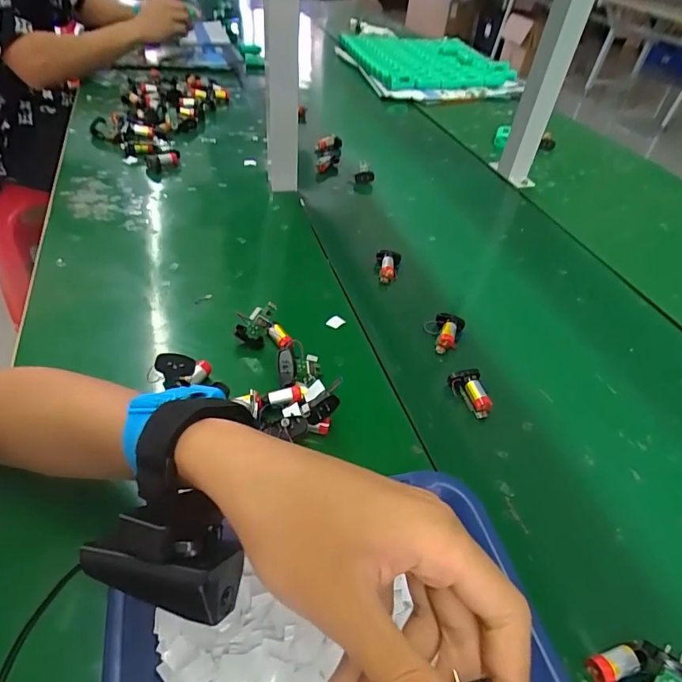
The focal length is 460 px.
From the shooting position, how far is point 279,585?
0.17 metres

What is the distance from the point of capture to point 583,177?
2.957ft

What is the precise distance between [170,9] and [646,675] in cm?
133.2

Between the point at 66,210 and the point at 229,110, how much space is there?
1.728ft

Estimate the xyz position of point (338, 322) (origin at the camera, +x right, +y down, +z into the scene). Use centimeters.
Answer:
(-0.3, -2.1, 52.3)

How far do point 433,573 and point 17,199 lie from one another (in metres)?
1.42

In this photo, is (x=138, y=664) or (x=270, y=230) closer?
(x=138, y=664)

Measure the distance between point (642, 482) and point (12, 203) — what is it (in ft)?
4.83

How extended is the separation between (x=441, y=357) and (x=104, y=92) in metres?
0.88

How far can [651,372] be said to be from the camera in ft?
1.71

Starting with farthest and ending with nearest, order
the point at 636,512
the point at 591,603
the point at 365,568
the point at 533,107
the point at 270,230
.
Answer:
the point at 533,107 > the point at 270,230 > the point at 636,512 > the point at 591,603 > the point at 365,568

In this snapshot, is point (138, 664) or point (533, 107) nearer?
point (138, 664)

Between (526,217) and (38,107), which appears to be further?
(38,107)

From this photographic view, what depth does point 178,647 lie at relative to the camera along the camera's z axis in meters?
0.27

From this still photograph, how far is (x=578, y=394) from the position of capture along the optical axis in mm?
484

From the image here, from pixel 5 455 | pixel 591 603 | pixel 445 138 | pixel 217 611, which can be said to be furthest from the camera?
pixel 445 138

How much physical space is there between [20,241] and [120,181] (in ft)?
3.79

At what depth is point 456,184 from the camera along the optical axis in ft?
2.85

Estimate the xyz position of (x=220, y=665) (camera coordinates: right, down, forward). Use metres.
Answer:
(-0.070, 0.189, 0.268)

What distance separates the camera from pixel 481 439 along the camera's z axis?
0.43 m

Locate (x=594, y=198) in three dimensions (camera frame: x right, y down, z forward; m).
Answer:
(0.475, -0.266, 0.865)

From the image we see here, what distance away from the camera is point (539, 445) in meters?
0.43

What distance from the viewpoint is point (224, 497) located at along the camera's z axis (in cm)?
18.3
